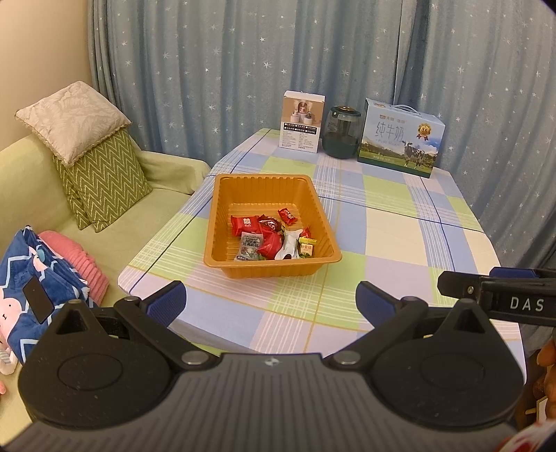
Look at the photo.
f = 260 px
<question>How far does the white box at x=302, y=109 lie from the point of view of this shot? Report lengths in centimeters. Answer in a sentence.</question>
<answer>I'd say 78.1 centimetres.</answer>
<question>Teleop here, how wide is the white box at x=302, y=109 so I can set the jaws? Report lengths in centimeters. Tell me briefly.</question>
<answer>Close to 13.2 centimetres.</answer>
